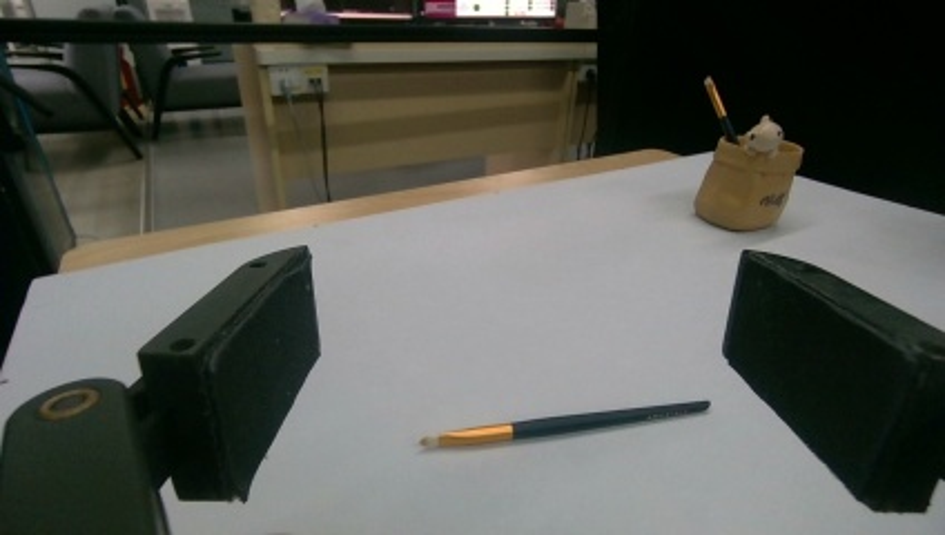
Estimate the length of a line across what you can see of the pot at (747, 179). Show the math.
Actual size ≈ 7.6 cm
Edges: (710, 168), (788, 196)
Size in the image = √((788 − 710)² + (196 − 168)²) = 83 px
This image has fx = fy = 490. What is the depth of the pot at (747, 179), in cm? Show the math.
Depth = focal length × actual size / size in the image = 490 × 7.6 / 83 = 44.9 cm
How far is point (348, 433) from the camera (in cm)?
23.4
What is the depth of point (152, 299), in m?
0.327
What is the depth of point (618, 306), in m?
0.343
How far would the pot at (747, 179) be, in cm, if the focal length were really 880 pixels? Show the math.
Depth = focal length × actual size / size in the image = 880 × 7.6 / 83 = 80.6 cm
